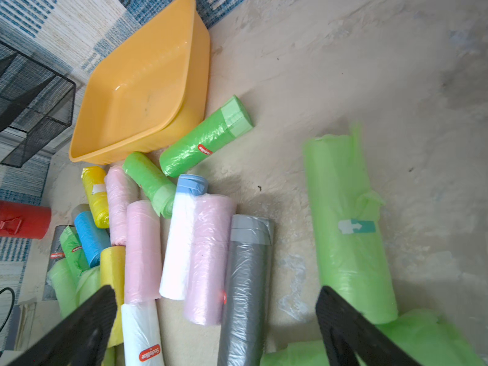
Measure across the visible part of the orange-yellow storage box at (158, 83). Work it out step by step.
Real size: about 37.8 cm
Endpoints: (69, 158), (210, 42)
Apparent size = sqrt((210 - 69)^2 + (158 - 42)^2) = 183 px
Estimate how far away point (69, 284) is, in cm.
38.8
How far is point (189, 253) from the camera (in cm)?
26.2
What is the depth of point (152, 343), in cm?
26.8
